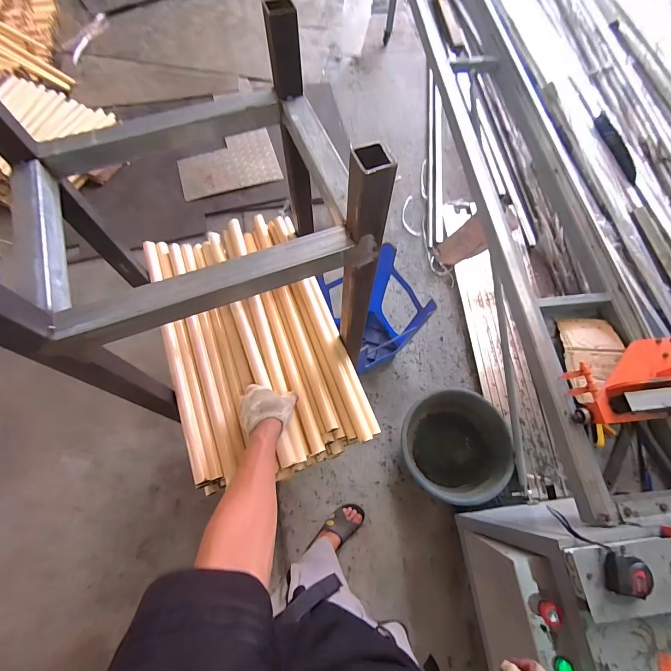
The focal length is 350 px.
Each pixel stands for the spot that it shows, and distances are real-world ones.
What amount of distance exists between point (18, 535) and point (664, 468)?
197.0cm

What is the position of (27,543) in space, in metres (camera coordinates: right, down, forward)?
(-1.099, 0.744, 1.234)

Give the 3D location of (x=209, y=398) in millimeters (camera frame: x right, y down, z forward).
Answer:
(-259, 128, 709)

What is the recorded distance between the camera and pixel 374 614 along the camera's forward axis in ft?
3.79

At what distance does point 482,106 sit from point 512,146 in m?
0.29

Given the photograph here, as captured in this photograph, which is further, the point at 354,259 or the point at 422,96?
the point at 422,96

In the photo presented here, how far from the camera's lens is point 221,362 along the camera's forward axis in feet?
2.48

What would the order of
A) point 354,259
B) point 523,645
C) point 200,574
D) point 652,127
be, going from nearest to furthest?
point 200,574 < point 354,259 < point 523,645 < point 652,127

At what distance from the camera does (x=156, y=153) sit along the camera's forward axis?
71.28 inches

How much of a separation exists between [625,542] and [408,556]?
77.6 centimetres

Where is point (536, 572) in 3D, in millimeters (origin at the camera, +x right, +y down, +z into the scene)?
(411, 484, 707)

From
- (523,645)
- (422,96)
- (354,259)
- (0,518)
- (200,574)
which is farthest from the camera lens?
(422,96)

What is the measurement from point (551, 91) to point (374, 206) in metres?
2.22

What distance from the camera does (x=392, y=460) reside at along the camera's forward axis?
1342mm

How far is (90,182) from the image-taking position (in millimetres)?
1812

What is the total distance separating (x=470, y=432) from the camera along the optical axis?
131.1cm

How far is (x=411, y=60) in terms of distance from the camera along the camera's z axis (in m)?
2.15

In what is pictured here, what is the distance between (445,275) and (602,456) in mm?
1001

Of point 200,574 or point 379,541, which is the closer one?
point 200,574

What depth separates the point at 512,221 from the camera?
1.72m

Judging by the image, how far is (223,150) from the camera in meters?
1.88

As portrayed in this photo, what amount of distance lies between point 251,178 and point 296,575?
5.834 feet

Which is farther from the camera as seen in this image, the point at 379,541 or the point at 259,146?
the point at 259,146
